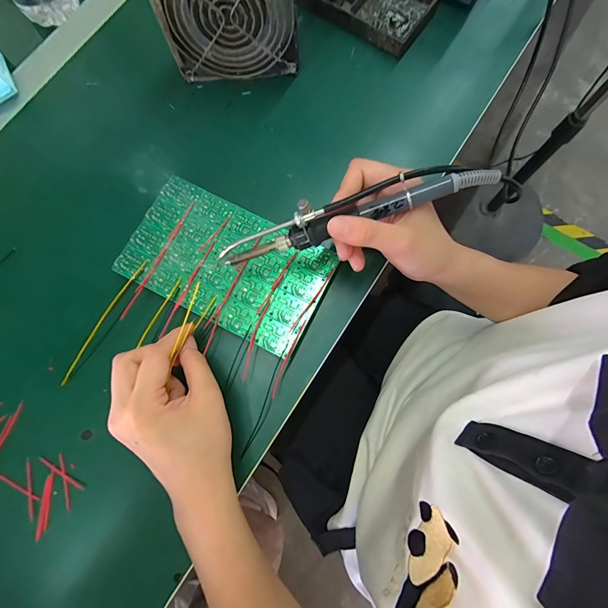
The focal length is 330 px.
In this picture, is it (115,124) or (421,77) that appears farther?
(421,77)

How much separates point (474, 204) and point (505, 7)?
80.6 cm

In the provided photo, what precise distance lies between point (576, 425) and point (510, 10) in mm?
430

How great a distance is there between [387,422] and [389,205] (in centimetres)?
24.3

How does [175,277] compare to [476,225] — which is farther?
[476,225]

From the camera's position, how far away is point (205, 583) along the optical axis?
22.6 centimetres

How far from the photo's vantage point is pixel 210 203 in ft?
0.984

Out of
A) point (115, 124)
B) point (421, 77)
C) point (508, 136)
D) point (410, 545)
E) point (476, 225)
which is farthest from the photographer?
point (508, 136)

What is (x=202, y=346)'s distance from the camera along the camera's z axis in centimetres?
26.9

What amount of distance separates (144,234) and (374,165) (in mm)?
205

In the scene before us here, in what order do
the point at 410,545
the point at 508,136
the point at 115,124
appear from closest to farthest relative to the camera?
the point at 410,545 < the point at 115,124 < the point at 508,136

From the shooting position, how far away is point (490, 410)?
0.228m

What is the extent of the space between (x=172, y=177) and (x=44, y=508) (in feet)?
0.963

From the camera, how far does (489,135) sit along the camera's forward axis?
3.612 feet

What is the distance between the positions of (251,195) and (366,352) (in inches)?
9.60

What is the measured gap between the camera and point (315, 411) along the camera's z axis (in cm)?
39.8

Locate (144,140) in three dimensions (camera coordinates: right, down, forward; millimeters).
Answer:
(-157, -162, 328)

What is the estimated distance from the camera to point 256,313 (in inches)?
10.96

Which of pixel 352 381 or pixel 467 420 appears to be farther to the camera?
pixel 352 381

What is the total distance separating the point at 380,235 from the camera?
0.225 m

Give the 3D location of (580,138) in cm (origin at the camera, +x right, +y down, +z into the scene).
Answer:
(93.5, -55.8, 109.1)

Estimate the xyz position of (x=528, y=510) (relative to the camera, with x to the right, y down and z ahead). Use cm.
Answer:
(12.6, 11.6, 18.1)

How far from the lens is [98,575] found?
0.270 meters
